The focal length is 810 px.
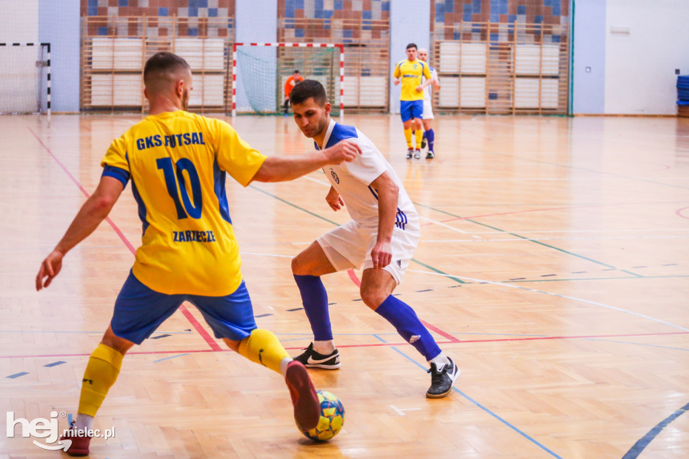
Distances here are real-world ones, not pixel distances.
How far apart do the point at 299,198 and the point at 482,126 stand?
14.3m

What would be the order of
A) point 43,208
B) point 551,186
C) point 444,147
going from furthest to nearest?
point 444,147, point 551,186, point 43,208

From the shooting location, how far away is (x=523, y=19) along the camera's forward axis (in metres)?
29.0

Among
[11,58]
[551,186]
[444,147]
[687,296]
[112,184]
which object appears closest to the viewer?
[112,184]

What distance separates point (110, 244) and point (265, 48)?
21.3 m

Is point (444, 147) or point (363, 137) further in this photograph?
point (444, 147)

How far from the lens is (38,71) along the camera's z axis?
2600 cm

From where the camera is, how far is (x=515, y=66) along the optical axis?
29.1 metres

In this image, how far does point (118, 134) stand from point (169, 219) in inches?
639

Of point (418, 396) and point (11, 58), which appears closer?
point (418, 396)

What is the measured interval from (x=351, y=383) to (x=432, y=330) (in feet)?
3.31

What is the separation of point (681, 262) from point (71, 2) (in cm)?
2388

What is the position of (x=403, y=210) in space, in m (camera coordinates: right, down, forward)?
(0.31, -0.10, 4.24)

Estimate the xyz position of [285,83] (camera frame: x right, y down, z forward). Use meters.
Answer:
(-1.98, -4.89, 27.34)

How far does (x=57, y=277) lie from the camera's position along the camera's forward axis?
6172mm

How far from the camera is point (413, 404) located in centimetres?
384

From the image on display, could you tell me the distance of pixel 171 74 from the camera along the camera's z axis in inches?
125

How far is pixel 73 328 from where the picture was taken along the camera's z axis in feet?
16.0

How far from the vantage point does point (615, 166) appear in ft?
46.4

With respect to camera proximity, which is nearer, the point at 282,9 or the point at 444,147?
the point at 444,147

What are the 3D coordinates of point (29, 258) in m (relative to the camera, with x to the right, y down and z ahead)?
(-2.63, 0.24, 6.79)

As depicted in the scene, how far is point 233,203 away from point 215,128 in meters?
7.00

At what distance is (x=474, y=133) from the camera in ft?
70.1
